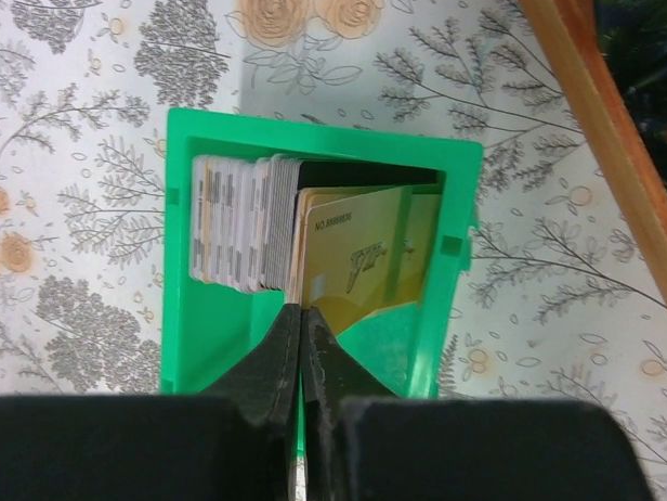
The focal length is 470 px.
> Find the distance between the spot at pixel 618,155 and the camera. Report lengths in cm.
18.1cm
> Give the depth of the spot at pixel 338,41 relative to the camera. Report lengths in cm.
23.5cm
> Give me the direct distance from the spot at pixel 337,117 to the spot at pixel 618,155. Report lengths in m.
0.126m
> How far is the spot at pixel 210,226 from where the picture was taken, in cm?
19.1cm
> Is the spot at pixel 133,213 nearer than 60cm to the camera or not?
Yes
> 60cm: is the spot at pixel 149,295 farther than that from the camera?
No
